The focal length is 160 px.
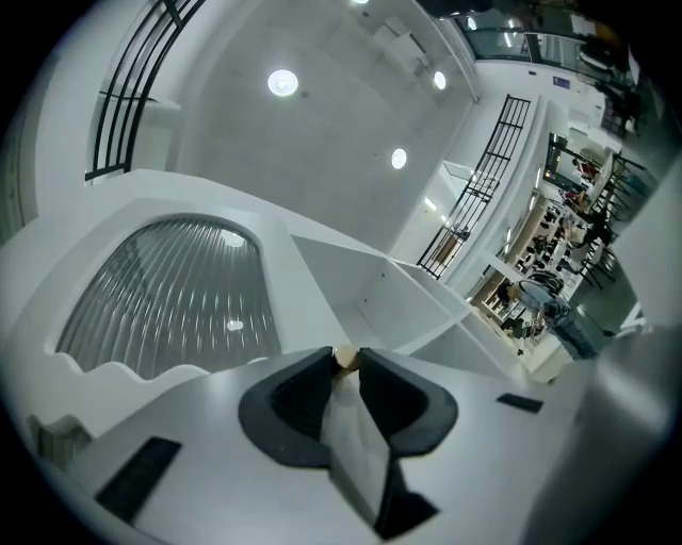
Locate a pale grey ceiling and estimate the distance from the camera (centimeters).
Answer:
[320,160], 362.7 centimeters

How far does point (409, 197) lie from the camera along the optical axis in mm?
4859

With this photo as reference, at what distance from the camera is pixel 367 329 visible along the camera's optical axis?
57.3 centimetres

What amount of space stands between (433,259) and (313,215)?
12.901 ft

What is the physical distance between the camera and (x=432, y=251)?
4822mm

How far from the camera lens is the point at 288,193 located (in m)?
3.886

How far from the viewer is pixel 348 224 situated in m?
5.059

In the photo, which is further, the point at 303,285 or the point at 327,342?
the point at 303,285

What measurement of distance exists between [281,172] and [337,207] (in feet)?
5.990

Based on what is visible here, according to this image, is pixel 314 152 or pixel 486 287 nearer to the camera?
pixel 314 152

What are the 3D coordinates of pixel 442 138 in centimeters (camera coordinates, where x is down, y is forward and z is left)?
(-409.0, 365.6, -312.3)

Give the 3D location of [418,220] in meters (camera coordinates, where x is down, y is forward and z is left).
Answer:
(-1.774, 5.275, -2.715)

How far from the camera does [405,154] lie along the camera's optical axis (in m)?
3.846

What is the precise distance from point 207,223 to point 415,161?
18.489 ft

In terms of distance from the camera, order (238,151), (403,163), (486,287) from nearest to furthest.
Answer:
(238,151) < (403,163) < (486,287)

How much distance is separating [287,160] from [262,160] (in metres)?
0.586

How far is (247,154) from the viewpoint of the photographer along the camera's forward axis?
2.896 meters

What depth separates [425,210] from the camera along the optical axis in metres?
5.112
